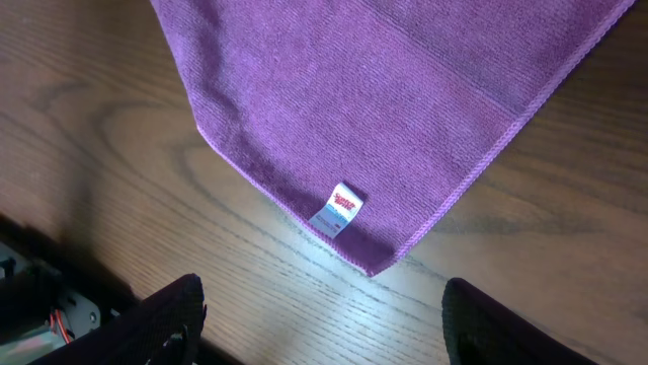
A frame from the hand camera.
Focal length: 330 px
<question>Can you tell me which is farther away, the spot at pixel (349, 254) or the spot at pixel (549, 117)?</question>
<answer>The spot at pixel (349, 254).</answer>
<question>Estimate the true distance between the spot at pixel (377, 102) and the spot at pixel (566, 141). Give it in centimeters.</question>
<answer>10 cm.</answer>
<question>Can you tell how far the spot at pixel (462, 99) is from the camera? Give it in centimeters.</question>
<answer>18 cm.</answer>
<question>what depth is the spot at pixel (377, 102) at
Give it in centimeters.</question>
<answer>20 cm.</answer>
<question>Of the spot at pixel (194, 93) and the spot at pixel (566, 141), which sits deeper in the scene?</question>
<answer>The spot at pixel (194, 93).</answer>
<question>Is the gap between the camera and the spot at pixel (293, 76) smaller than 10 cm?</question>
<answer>No.</answer>
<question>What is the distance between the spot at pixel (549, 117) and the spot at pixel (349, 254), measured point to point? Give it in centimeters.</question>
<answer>14 cm.</answer>
